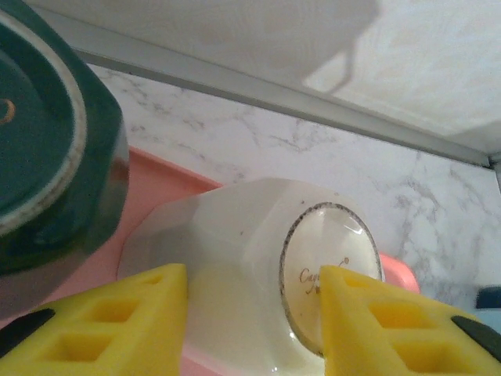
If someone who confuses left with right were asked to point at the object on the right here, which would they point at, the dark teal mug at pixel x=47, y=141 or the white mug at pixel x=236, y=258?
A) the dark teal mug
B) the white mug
A)
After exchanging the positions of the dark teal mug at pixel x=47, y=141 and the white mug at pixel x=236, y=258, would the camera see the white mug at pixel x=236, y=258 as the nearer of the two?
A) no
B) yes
B)
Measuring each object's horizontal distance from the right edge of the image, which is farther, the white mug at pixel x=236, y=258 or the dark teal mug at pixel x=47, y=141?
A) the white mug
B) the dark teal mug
B)
